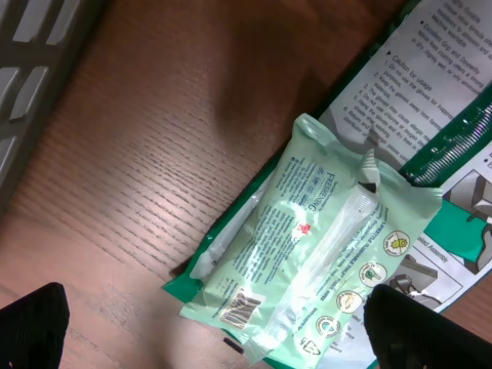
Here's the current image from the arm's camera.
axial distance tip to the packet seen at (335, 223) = 7 centimeters
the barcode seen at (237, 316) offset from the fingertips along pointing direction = 6 centimeters
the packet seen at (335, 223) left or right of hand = Right
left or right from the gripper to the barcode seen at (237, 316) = Right
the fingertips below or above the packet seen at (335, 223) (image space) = Below
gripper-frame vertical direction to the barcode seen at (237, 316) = Down
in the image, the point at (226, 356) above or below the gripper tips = Below
